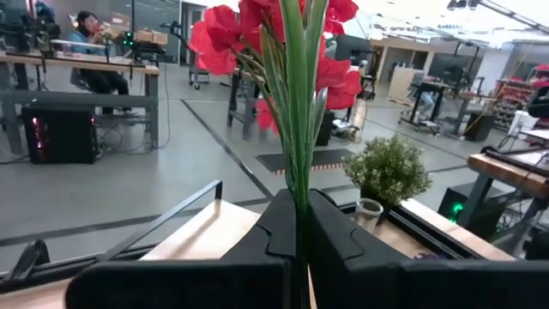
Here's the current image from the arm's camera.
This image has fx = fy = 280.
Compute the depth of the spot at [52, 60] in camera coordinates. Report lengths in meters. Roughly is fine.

2.30 m

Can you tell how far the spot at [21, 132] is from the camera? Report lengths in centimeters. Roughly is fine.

239 cm

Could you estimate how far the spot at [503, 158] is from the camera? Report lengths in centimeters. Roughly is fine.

146 cm

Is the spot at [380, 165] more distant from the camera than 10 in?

yes

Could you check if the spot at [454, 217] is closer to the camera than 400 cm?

yes

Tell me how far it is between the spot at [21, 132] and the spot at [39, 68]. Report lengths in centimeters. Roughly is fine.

66 cm

